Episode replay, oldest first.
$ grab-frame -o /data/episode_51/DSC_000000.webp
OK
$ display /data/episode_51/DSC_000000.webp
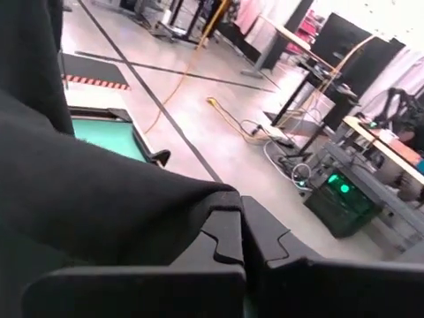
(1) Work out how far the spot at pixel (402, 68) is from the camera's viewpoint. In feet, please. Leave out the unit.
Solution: 11
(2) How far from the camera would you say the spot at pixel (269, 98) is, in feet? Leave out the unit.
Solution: 17
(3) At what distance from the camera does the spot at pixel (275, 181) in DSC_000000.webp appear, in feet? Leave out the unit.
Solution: 10
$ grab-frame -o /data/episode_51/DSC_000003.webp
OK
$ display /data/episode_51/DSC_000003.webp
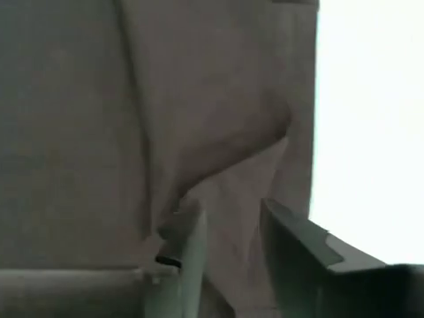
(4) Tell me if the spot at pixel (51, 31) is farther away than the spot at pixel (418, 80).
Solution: no
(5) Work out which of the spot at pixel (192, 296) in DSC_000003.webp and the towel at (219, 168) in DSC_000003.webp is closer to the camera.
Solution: spot at pixel (192, 296) in DSC_000003.webp
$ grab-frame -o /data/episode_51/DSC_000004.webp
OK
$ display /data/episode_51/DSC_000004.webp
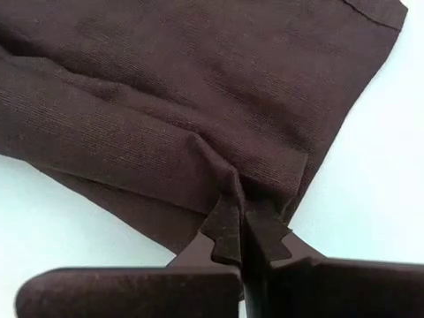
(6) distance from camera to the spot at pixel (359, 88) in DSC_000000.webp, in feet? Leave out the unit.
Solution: 10
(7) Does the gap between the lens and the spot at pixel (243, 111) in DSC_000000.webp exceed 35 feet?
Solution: no
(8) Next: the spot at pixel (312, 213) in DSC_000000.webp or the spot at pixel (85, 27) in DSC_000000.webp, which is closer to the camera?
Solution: spot at pixel (312, 213) in DSC_000000.webp
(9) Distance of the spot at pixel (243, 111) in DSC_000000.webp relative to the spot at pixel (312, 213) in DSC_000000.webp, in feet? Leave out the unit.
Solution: 6
